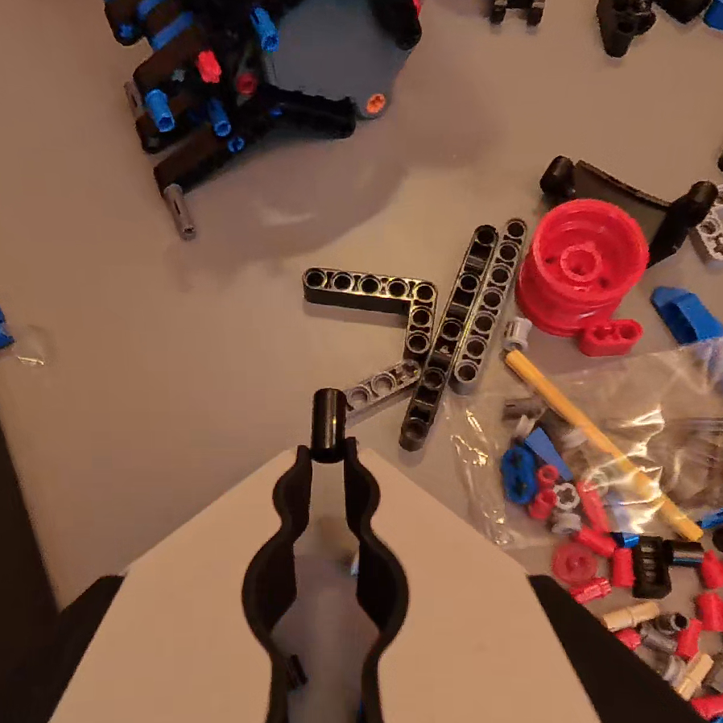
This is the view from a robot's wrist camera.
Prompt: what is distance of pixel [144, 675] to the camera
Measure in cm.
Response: 7.0 centimeters.

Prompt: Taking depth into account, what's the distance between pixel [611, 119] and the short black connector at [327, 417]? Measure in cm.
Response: ~15.0 centimeters

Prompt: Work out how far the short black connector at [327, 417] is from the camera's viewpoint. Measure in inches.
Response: Somewhere near 5.9 inches.

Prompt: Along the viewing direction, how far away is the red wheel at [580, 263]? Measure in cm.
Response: Roughly 20.0 centimeters from the viewpoint.

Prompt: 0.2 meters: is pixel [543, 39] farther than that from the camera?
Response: Yes.

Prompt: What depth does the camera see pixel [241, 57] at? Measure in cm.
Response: About 20.5 centimeters from the camera.

